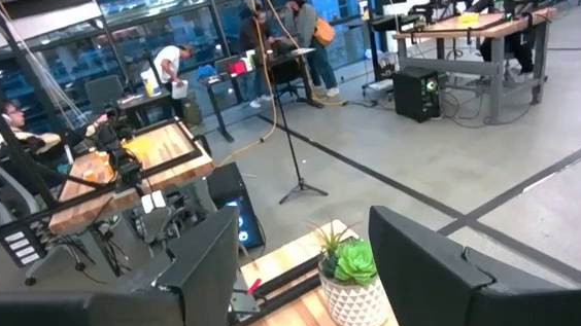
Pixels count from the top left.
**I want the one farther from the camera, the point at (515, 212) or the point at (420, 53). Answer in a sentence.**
I think the point at (420, 53).

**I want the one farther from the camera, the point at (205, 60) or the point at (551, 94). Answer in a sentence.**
I think the point at (205, 60).

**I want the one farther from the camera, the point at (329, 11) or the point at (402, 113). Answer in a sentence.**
I think the point at (329, 11).

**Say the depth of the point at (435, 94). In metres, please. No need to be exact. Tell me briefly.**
Depth: 3.5 meters.

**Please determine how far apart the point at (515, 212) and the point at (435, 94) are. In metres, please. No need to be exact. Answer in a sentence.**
They're about 1.8 meters apart.

